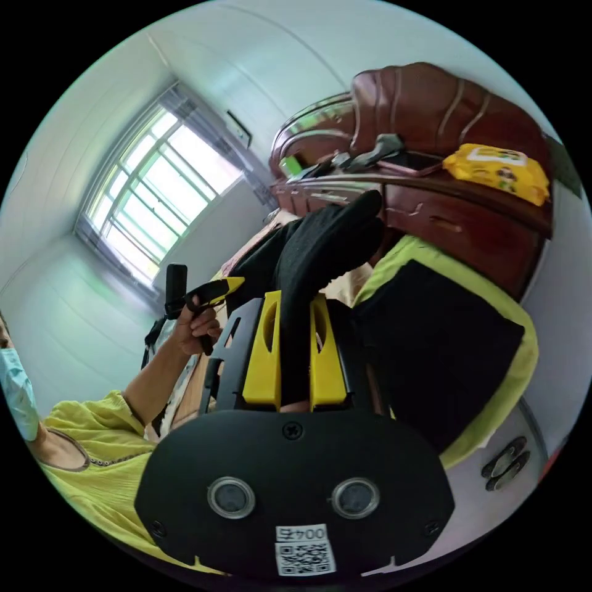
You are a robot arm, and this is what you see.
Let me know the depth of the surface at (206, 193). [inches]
79.5
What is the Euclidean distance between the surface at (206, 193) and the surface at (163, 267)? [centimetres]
141.9
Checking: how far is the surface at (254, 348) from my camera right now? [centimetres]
7.8
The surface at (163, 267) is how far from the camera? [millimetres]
2393
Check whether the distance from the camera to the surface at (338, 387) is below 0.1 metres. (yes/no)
yes
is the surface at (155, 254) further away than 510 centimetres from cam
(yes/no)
no
